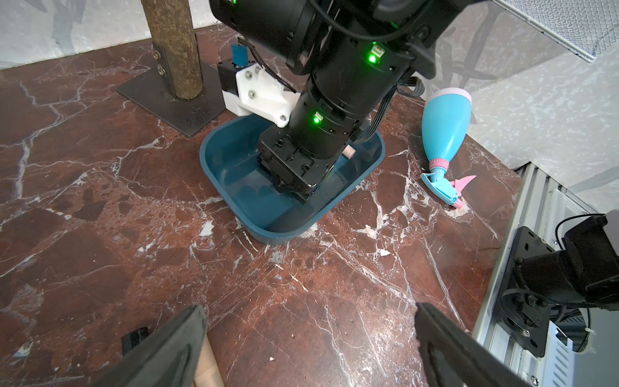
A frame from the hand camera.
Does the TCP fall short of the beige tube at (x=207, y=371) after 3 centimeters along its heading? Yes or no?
yes
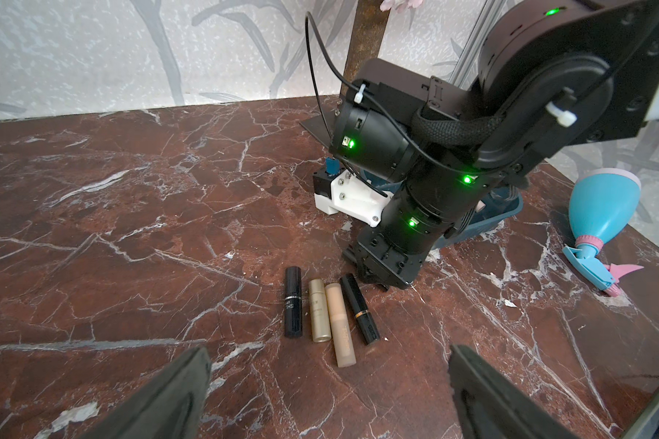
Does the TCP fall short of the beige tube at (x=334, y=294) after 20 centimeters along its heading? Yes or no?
no
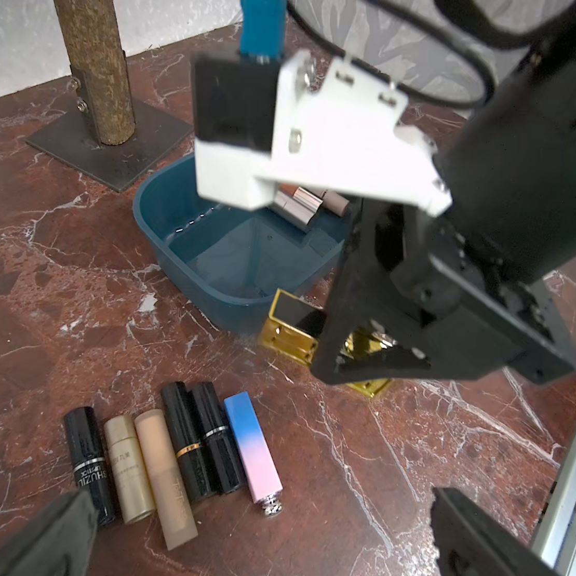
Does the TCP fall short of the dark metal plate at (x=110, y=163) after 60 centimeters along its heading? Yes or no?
no
